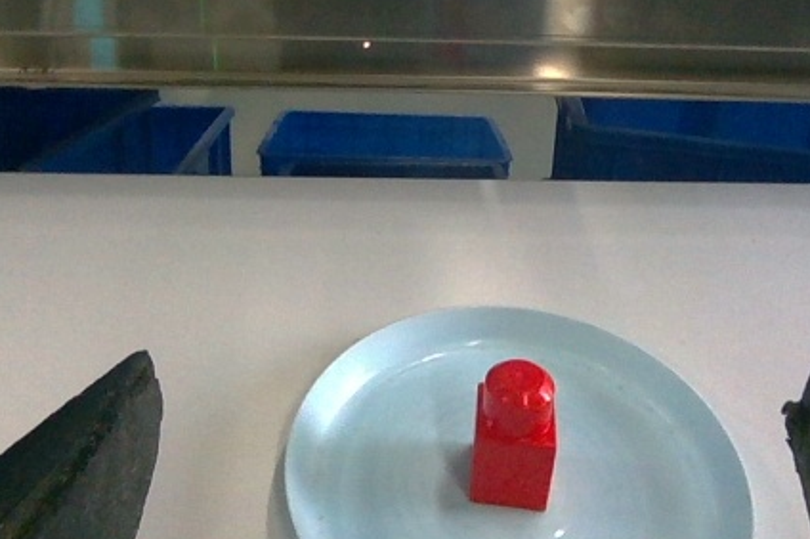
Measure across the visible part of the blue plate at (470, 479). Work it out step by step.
Real size ≈ 18.5 cm
Edge pixels: (283, 479), (747, 479)
Size in pixels = 747 - 283 = 464 px
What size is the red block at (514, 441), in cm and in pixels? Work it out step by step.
Real size ≈ 6.1 cm
Edge pixels: (508, 508), (523, 359)
Size in pixels = √((523 - 508)² + (508 - 359)²) = 150 px
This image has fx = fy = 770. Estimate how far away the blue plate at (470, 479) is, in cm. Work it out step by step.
Depth = focal length × real size / size in pixels = 770 × 18.5 / 464 = 30.7 cm
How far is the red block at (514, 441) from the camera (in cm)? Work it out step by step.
Depth = focal length × real size / size in pixels = 770 × 6.1 / 150 = 31.3 cm
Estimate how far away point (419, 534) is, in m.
0.294
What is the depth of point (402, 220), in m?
0.502
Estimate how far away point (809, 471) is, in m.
0.095
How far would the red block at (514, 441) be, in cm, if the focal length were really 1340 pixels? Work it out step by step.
Depth = focal length × real size / size in pixels = 1340 × 6.1 / 150 = 54.5 cm
